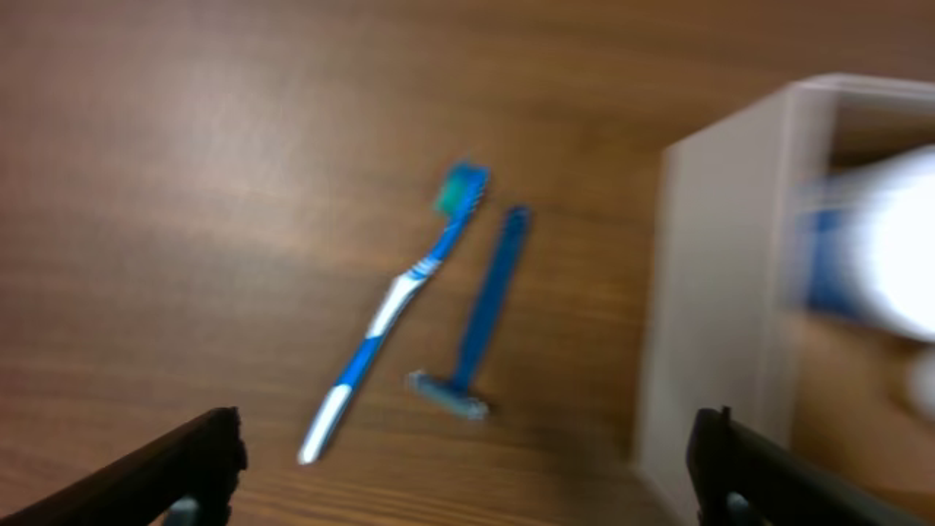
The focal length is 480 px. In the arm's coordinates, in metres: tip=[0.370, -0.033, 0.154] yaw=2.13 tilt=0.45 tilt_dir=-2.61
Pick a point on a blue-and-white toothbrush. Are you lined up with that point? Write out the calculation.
Blue-and-white toothbrush: at (465, 181)
Spot straight below the gripper: (463, 322)
Gap right in the image ≈ 0.001 m
Gap up in the image ≈ 0.076 m
Image right, in the arm's axes = (cos(yaw), sin(yaw)) = (cos(2.13), sin(2.13)) = (-0.531, 0.848)
Image up, in the arm's axes = (-sin(yaw), cos(yaw)) = (-0.848, -0.531)
Move = gap right × image right + gap up × image up = 0.001 × (-0.531, 0.848) + 0.076 × (-0.848, -0.531) = (-0.065, -0.040) m
New position = tip + move = (0.370, -0.033) + (-0.065, -0.040) = (0.305, -0.073) m
Distance to move = √((-0.065)² + (-0.040)²) = 0.076 m
Lined up (within 0.02 m)? 0.076 ≥ 0.02, so no
